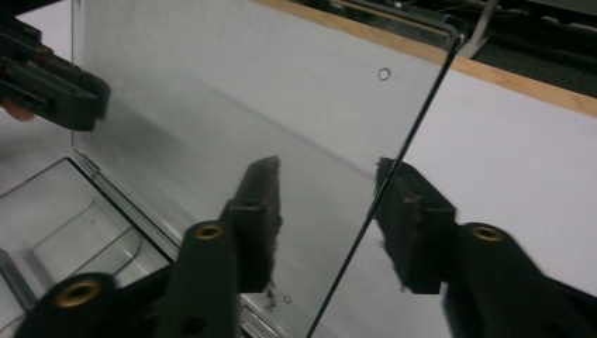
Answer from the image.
<question>How much distance separates the camera from the spot at (144, 97)? (in m) Tell me briefly.</question>
<answer>Estimated at 0.160m.</answer>
<question>How far does the camera sit from the spot at (114, 223)? (in m) Tell me briefly.</question>
<answer>I'd say 0.209m.</answer>
<question>Which is further off, the spot at (20, 100) or the spot at (470, 244)? Tell me briefly.</question>
<answer>The spot at (20, 100).</answer>
<question>How long would a straight line from the spot at (144, 97) to the spot at (230, 72) be? (in m) Tell me briefly.</question>
<answer>It comes to 0.060m.</answer>
<question>Check whether the distance from the camera to the spot at (230, 72) is below 0.2m.</question>
<answer>Yes</answer>
